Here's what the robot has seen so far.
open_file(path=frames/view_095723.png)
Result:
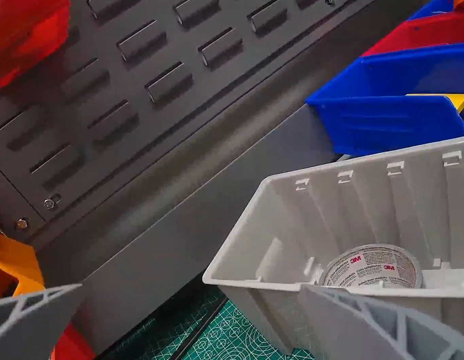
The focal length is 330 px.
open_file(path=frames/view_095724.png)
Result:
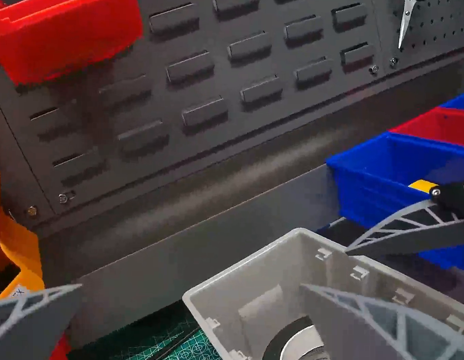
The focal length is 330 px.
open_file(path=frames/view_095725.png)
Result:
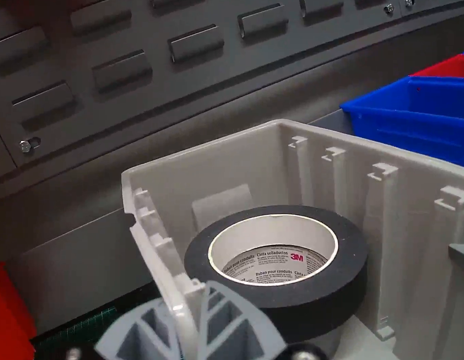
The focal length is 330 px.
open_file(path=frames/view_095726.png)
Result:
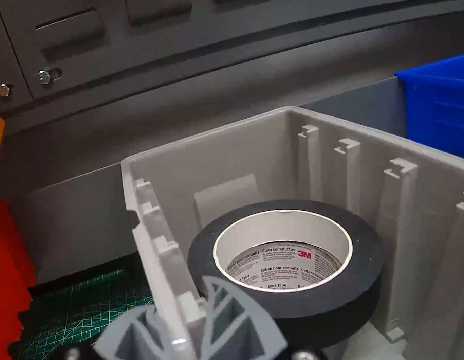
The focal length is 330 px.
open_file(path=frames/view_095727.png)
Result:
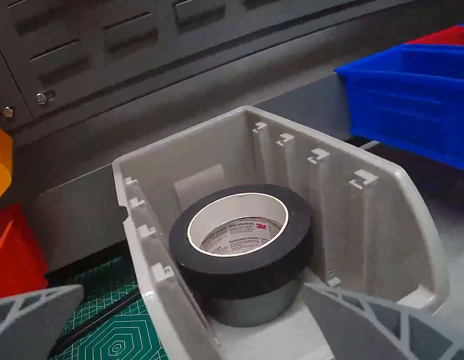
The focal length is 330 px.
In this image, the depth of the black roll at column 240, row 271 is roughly 21.3 centimetres.
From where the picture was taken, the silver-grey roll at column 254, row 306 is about 23.7 centimetres away.
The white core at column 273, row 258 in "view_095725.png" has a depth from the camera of 22.3 centimetres.
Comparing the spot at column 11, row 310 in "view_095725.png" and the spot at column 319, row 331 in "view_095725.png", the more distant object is the spot at column 11, row 310 in "view_095725.png".
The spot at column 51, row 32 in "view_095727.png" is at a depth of 28.0 centimetres.
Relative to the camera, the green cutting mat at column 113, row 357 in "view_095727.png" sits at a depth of 29.1 centimetres.
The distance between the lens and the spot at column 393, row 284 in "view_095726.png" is 18.5 centimetres.
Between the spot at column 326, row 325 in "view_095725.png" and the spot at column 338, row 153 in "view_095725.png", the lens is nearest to the spot at column 326, row 325 in "view_095725.png".
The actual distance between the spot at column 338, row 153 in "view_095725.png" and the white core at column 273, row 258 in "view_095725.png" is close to 8.0 centimetres.
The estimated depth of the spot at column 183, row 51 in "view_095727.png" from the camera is 33.2 centimetres.
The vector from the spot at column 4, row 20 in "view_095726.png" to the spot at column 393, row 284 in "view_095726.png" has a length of 32.2 centimetres.
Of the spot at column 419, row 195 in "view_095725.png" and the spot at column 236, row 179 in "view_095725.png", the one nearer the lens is the spot at column 419, row 195 in "view_095725.png".
